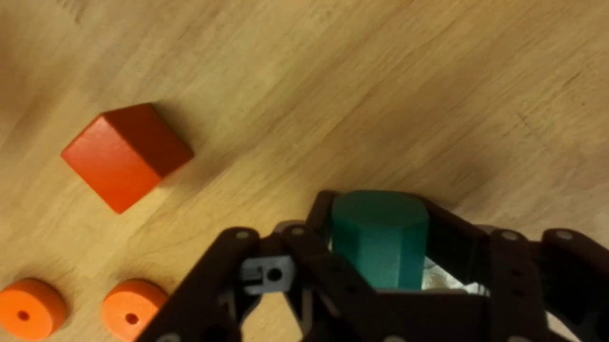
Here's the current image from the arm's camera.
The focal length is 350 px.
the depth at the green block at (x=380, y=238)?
approx. 5.1 in
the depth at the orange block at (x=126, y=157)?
approx. 5.2 in
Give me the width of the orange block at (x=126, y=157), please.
approx. 1.6 in
